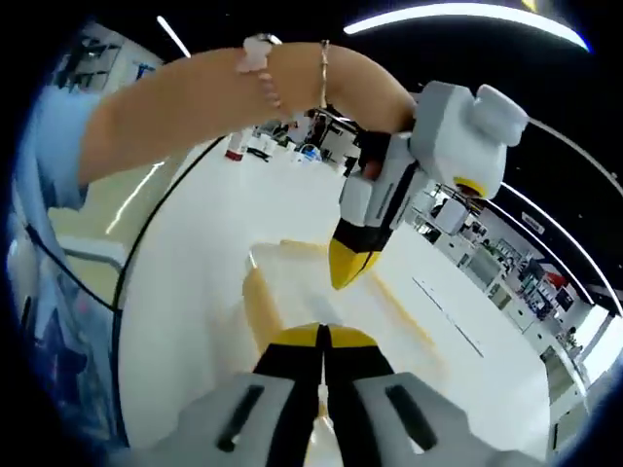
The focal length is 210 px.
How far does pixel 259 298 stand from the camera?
0.136m

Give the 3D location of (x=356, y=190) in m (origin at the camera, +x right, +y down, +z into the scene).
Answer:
(0.022, -0.029, 0.126)

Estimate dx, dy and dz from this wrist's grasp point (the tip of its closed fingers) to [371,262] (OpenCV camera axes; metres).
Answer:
(0.031, -0.032, 0.046)

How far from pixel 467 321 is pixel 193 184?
758 millimetres

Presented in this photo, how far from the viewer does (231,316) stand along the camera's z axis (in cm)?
18.5

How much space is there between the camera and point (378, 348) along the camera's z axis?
8.0cm

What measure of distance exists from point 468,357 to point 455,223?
2.328 m

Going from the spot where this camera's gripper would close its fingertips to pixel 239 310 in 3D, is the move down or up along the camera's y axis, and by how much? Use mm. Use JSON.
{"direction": "down", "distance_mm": 25}

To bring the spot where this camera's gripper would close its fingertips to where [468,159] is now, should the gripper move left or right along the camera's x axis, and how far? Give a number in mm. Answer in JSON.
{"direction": "right", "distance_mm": 73}

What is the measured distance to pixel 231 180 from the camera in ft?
1.627

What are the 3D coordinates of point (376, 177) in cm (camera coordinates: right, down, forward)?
(3.4, -3.7, 12.4)

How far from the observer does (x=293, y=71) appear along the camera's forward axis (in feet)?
0.327

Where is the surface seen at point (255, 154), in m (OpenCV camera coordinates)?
(-0.323, -0.395, 0.900)

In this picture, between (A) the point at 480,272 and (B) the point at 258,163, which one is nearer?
(B) the point at 258,163

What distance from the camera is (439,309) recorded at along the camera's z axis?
1.326 feet

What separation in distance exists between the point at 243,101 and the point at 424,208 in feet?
9.417

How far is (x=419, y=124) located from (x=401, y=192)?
2.48 inches

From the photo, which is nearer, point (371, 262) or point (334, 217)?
point (371, 262)

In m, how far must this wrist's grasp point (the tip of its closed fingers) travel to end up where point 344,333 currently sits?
0.031

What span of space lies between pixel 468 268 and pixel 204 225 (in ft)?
8.129

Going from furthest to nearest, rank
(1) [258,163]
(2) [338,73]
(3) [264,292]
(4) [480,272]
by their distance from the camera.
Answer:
(4) [480,272]
(1) [258,163]
(3) [264,292]
(2) [338,73]

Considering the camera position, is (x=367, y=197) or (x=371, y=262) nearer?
(x=367, y=197)

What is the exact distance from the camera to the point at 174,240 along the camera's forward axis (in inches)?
8.92

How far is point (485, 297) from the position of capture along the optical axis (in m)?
0.702

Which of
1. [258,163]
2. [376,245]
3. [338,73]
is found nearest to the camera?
[338,73]

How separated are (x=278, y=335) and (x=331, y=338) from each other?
2.6 centimetres

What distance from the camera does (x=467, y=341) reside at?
0.325 metres
